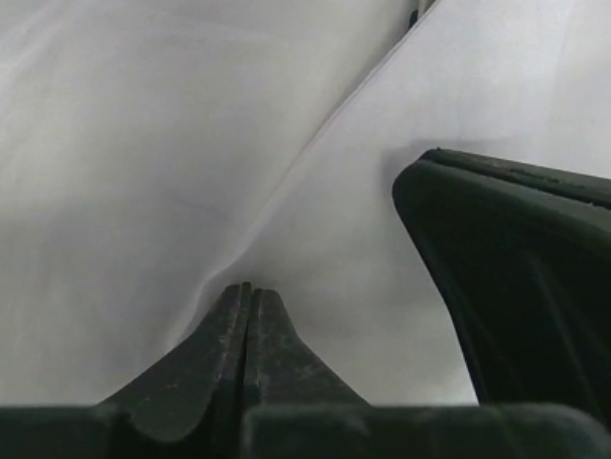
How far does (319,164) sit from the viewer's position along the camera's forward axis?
0.482ft

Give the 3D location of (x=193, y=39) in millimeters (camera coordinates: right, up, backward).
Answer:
(-23, 39, -123)

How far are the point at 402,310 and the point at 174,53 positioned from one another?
97 mm

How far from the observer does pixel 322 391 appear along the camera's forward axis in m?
0.082

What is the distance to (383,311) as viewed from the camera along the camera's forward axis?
173 millimetres

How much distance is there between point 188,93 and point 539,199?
0.073 metres

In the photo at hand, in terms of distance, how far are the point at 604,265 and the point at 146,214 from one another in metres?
0.091

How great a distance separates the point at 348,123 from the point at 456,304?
0.161ft

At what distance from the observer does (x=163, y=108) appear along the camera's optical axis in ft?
0.413

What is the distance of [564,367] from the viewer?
0.332 feet

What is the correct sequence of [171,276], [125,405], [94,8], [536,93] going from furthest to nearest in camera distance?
[536,93] → [171,276] → [94,8] → [125,405]

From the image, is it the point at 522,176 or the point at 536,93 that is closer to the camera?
the point at 522,176

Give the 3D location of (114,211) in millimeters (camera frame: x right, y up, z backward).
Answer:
(-42, 4, -130)

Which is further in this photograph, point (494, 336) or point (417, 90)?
point (417, 90)

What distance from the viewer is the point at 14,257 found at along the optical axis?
0.122 meters

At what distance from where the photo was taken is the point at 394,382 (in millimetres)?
188

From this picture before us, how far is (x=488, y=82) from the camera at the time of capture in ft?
0.515

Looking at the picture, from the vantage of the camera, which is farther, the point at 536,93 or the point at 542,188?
the point at 536,93

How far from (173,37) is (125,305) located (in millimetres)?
62

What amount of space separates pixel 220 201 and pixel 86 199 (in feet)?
0.100

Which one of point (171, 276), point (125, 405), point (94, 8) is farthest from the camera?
point (171, 276)

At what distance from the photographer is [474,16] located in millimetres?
148

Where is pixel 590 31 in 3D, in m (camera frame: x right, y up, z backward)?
(0.080, 0.056, -0.173)
